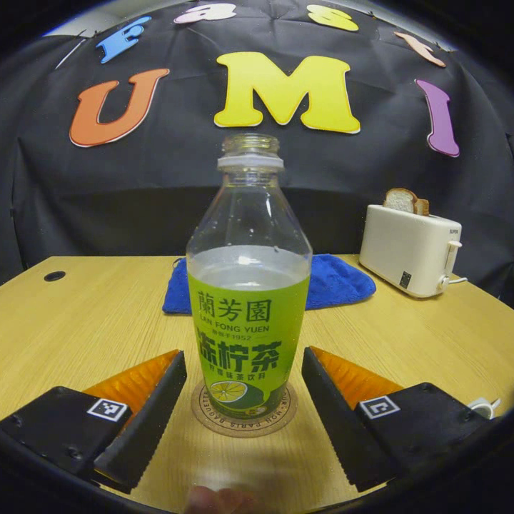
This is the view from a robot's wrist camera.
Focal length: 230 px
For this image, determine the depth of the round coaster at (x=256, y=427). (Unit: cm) It's roughly 12.1 cm from the lens.
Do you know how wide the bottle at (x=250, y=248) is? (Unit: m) Best guess: 0.052 m.
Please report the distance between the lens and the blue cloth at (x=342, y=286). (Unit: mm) 319 mm.
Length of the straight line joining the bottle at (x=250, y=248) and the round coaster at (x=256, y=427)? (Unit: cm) Around 14.3 cm, point to point.
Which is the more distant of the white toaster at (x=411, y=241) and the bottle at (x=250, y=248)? Looks like the white toaster.
